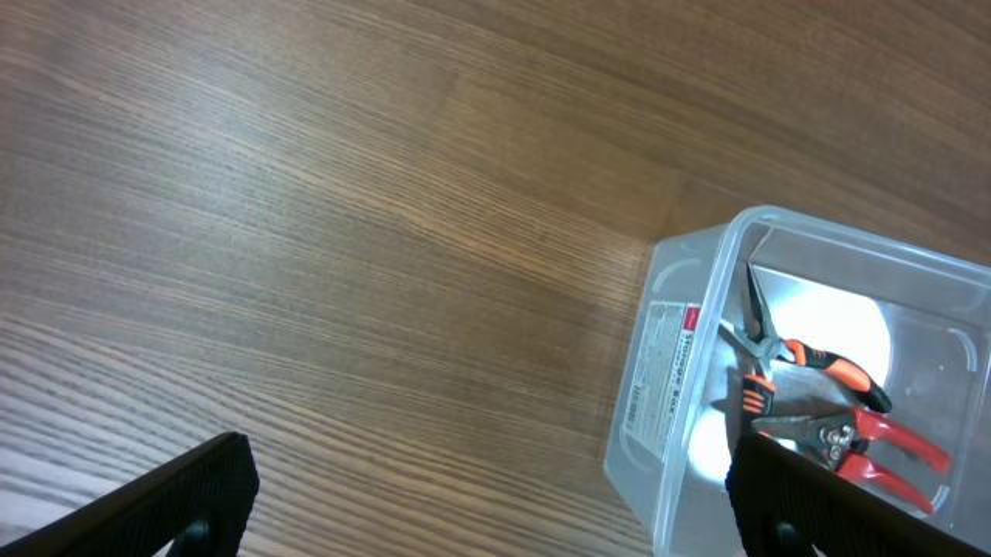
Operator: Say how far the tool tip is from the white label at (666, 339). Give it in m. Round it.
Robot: 0.20 m
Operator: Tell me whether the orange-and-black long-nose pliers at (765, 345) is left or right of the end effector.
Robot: right
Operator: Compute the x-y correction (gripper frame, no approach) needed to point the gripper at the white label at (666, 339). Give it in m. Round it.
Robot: 0.09 m to the right, 0.08 m down
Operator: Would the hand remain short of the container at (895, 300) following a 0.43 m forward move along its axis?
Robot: no
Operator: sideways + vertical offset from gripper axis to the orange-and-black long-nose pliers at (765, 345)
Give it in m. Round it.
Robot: 0.18 m to the right, 0.11 m down
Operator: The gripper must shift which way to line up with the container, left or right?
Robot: right
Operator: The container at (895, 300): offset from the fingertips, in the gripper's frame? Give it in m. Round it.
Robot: 0.29 m to the right, 0.10 m down, 0.25 m forward
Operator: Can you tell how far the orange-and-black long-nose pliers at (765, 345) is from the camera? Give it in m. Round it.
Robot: 0.33 m
